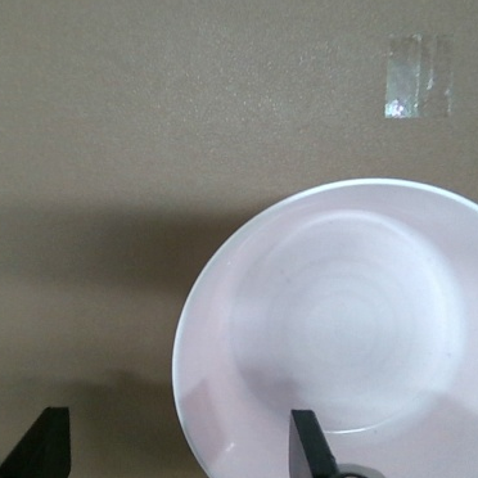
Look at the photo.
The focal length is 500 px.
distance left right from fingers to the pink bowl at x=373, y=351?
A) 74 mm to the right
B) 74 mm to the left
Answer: A
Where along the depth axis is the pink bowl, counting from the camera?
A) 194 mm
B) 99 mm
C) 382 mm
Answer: A
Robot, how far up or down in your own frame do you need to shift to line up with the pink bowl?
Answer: 16 mm up
